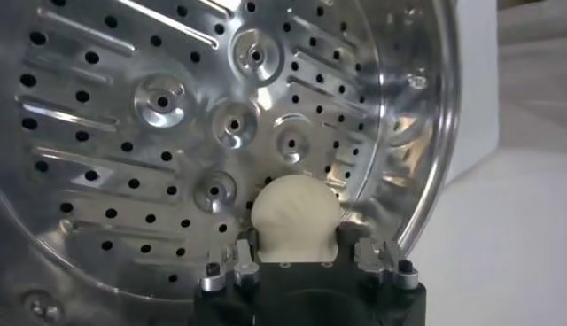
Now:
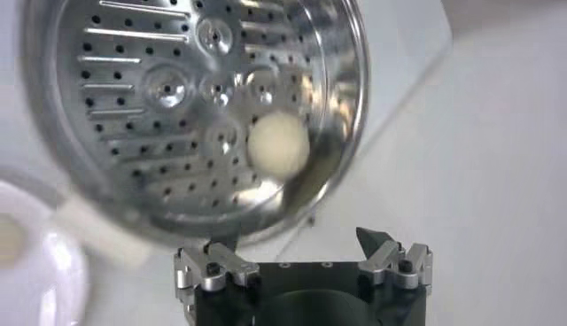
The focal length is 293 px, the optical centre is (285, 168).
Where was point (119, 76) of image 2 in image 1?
[93, 59]
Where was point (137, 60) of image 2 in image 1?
[132, 47]
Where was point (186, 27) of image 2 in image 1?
[221, 30]
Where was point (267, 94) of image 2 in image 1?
[296, 153]
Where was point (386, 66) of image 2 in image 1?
hidden
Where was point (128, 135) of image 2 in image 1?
[75, 148]
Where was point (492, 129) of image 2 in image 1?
[538, 276]
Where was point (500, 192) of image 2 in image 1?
out of view
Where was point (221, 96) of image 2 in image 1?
[235, 136]
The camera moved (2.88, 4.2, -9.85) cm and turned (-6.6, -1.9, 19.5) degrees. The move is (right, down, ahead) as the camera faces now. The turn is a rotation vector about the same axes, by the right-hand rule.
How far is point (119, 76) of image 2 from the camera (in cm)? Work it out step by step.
Match in image 1: (93, 59)
Lens distortion: small
Without the rotation = (93, 59) rotated by (6.6, 1.9, -19.5) degrees = (69, 94)
Shift in x = 69 - 119 = -50 px
Pixels from centre = 69 - 285 = -216 px
Depth = (focal length * move right - pixels from centre * move ahead) / shift = (293 * 2.88 - (-216) * (-9.85)) / (-50) = (843.84 - 2127.6) / (-50) = -1283.76 / (-50) = 25.7 cm
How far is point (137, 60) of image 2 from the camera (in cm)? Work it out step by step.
Match in image 1: (132, 47)
Lens distortion: small
Without the rotation = (132, 47) rotated by (6.6, 1.9, -19.5) degrees = (100, 68)
Shift in x = 100 - 137 = -37 px
Pixels from centre = 100 - 285 = -185 px
Depth = (focal length * move right - pixels from centre * move ahead) / shift = (293 * 2.88 - (-185) * (-9.85)) / (-37) = (843.84 - 1822.25) / (-37) = -978.41 / (-37) = 26.4 cm
